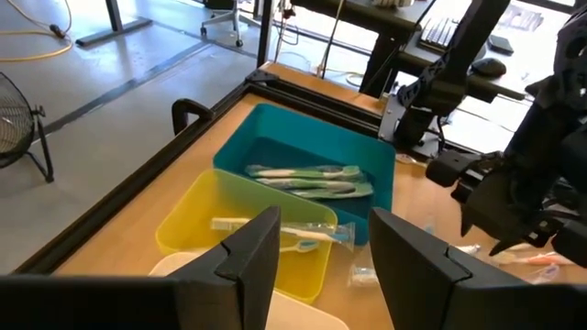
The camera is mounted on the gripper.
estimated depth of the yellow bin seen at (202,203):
398mm
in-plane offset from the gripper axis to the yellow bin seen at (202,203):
left: 137mm and down: 126mm
